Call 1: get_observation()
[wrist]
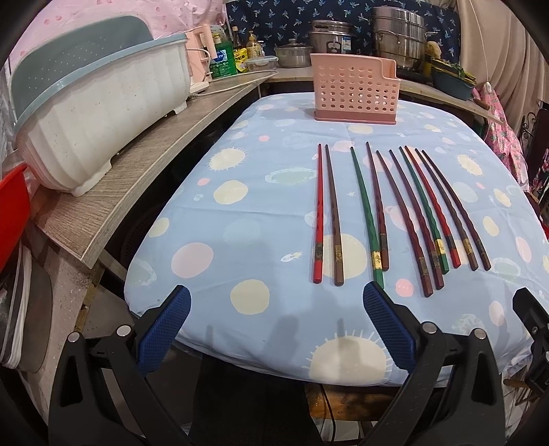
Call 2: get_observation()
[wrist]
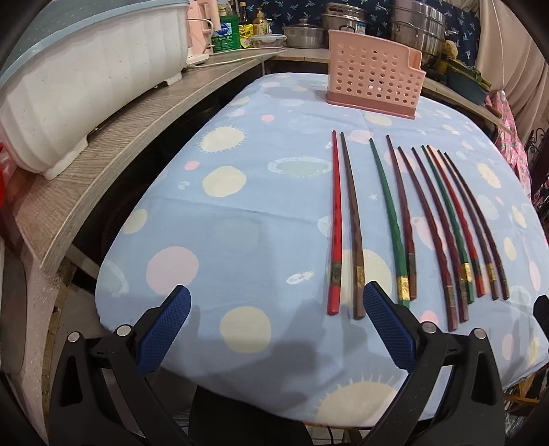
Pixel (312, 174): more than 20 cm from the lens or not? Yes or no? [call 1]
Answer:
Yes.
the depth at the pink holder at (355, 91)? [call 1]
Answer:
33.5 cm.
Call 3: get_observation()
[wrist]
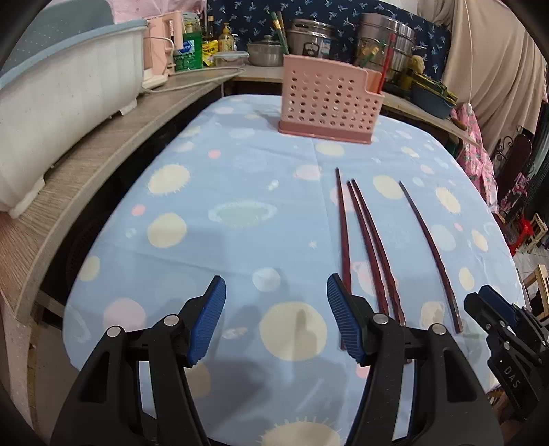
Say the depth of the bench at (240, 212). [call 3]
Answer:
22.9 cm.
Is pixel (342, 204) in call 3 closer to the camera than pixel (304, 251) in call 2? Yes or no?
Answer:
No.
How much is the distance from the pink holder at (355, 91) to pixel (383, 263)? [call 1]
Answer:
34.2 cm.
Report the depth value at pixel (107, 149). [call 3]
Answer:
20.4 cm.
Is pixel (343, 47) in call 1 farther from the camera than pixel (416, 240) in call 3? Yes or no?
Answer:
Yes.
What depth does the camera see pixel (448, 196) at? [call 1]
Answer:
22.0 cm.
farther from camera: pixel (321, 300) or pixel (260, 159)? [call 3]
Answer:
Pixel (260, 159).
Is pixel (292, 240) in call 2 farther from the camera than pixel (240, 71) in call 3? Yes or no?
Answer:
No.
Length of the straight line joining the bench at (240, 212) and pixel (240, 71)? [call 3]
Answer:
56.0 cm.
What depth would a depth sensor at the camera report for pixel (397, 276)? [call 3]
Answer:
18.7 cm.
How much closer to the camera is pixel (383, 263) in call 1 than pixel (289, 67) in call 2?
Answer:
41.0 cm.
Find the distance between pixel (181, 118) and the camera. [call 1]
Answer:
35.8 cm.
